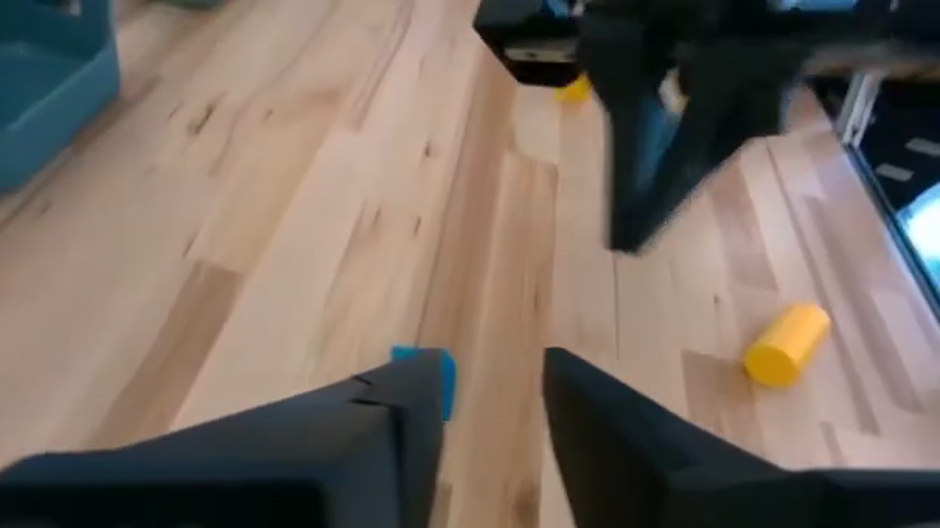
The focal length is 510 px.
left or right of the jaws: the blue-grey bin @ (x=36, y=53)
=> left
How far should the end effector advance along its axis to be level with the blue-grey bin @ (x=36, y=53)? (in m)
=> 0.271
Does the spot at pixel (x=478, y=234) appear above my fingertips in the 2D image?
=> yes
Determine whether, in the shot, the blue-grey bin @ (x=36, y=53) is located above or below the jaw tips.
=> above
